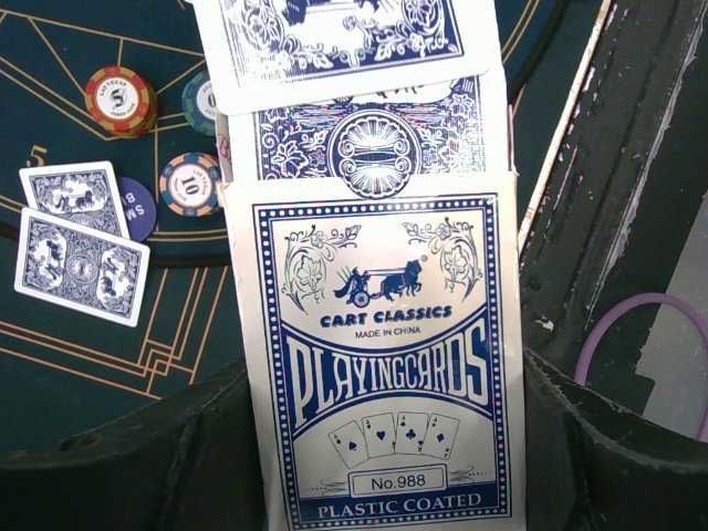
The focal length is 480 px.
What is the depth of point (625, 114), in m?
0.34
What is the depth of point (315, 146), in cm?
10.3
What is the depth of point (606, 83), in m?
0.34
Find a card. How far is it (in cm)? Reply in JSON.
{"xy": [81, 264], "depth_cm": 32.8}
